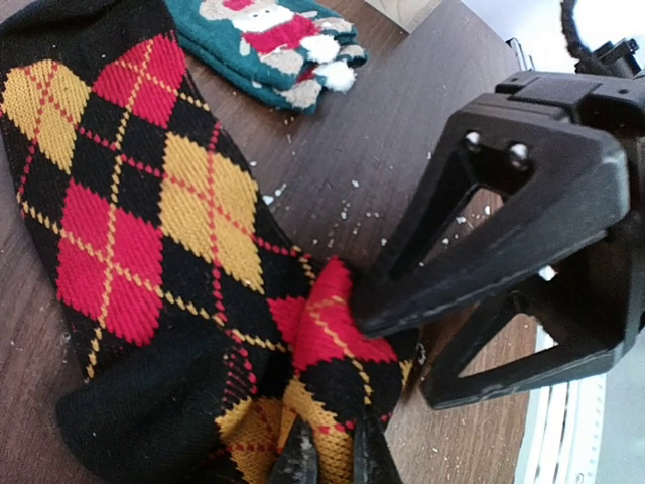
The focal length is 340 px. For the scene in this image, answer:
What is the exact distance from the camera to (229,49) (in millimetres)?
128

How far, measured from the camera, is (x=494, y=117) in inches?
3.35

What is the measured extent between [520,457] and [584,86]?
188 mm

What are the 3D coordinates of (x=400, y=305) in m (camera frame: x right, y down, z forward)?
(0.017, 0.014, 0.084)

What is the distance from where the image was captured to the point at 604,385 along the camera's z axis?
0.728 ft

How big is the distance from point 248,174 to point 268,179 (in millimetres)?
14

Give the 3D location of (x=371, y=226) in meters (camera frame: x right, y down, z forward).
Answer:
(0.017, -0.011, 0.147)

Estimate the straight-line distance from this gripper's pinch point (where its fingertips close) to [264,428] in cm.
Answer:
2.2

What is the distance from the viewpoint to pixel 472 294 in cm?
7.7

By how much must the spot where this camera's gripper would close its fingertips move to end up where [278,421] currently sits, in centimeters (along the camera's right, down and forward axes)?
(-1.8, 0.1, 0.3)

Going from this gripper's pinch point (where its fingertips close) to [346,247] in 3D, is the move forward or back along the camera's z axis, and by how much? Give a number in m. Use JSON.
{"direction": "forward", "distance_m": 0.043}

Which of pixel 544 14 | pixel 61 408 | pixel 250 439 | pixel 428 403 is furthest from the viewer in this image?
pixel 544 14

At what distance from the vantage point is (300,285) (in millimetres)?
117

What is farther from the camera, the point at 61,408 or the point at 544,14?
the point at 544,14

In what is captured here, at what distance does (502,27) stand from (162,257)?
0.63 metres

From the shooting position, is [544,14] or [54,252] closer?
[54,252]

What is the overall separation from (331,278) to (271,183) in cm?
4.8

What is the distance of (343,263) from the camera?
11.4 centimetres

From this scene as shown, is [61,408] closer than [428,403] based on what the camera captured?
Yes

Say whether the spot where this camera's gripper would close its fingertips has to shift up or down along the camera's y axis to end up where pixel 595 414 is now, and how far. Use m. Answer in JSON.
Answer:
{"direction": "down", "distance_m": 0.085}

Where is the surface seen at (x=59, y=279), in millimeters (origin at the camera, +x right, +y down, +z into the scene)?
(-80, 8, 77)

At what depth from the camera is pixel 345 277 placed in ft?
0.35

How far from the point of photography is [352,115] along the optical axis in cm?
16.5

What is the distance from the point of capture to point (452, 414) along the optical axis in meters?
0.14

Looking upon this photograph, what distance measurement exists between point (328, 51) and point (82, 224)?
133 mm

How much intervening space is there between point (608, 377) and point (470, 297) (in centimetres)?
29.2

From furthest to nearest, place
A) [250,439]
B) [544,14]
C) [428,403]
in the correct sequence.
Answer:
[544,14] → [428,403] → [250,439]
